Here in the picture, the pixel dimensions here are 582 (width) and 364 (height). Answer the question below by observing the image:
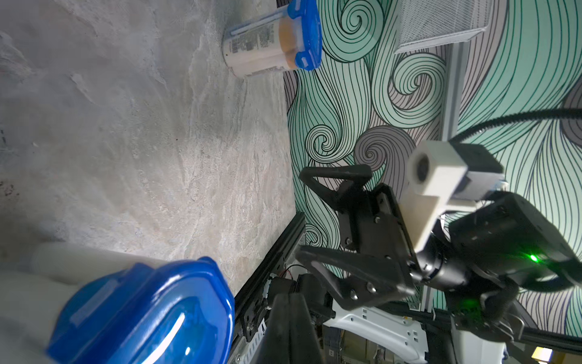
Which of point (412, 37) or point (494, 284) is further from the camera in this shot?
point (412, 37)

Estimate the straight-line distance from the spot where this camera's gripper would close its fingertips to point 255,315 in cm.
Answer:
38.5

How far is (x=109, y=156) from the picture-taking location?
191 mm

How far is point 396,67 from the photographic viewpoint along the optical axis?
20.39 inches

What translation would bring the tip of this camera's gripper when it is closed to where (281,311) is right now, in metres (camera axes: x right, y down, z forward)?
(-0.002, -0.004, -0.016)

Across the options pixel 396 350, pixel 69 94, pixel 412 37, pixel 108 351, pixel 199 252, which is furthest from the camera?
pixel 412 37

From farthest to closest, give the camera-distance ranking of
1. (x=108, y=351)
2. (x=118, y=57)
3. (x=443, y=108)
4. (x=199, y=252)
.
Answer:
(x=443, y=108), (x=199, y=252), (x=118, y=57), (x=108, y=351)

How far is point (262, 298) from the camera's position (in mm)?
448

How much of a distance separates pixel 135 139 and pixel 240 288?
29.7 cm

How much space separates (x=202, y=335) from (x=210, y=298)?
0.017m

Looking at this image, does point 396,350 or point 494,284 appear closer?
point 494,284

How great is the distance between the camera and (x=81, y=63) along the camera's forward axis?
171 millimetres

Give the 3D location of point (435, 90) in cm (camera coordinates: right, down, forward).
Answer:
(37.0, -22.2, 50.7)

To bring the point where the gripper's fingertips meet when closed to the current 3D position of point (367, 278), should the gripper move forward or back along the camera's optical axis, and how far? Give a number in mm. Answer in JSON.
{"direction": "forward", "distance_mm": 65}

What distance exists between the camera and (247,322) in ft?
1.281

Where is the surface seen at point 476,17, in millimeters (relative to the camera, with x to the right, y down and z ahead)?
(353, -294, 380)

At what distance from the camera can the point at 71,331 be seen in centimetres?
7.4

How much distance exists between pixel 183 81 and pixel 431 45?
1.647ft

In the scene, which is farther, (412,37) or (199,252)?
(412,37)

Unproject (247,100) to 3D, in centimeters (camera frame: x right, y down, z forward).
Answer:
(-7.7, -15.4, 39.7)

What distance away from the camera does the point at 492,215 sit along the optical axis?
6.91 inches

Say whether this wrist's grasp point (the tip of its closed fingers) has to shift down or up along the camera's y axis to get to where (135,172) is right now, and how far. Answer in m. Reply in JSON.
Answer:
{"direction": "up", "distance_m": 0.063}

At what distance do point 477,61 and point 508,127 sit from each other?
16.2 centimetres

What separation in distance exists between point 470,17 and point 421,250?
45.4 centimetres

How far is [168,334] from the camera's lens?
0.089 metres

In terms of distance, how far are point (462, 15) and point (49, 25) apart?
1.944 ft

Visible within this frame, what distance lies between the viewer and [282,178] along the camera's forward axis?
555mm
